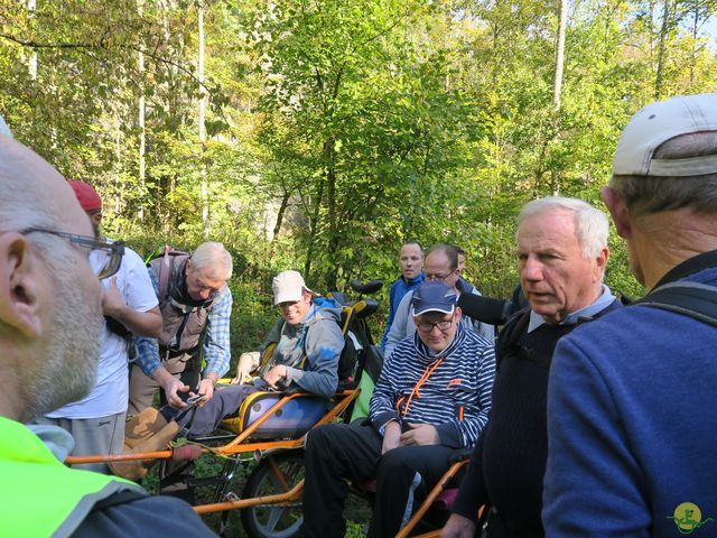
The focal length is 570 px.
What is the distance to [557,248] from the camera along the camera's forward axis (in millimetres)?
2115

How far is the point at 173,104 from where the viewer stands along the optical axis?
6.65 m

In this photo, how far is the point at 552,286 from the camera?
2.06 meters

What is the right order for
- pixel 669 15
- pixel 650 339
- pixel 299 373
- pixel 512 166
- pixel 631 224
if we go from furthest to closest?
1. pixel 669 15
2. pixel 512 166
3. pixel 299 373
4. pixel 631 224
5. pixel 650 339

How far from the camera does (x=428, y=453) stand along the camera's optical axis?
9.84 feet

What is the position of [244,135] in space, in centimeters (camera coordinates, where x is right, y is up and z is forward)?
(-353, 415, 1778)

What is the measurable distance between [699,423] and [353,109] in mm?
7638

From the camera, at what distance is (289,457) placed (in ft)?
12.8

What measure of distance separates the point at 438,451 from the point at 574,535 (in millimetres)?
2139

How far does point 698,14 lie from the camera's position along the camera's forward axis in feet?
63.8

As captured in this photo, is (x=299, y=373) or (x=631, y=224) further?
(x=299, y=373)

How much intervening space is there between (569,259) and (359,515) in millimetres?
2936

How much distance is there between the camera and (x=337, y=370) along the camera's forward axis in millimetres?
4043

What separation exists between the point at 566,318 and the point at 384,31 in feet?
23.2

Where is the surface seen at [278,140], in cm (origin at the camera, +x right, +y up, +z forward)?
(-129, 206, 923)

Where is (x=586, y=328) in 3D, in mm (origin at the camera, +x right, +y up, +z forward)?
(392, -103, 987)

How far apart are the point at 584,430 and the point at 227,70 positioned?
22033 millimetres

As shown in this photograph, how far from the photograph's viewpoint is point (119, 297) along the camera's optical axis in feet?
8.98

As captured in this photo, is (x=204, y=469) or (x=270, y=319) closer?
(x=204, y=469)

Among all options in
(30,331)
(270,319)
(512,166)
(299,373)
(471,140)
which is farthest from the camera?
(512,166)

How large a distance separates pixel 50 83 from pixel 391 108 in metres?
4.22

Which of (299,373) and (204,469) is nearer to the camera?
(299,373)

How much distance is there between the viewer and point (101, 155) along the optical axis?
23.8 ft
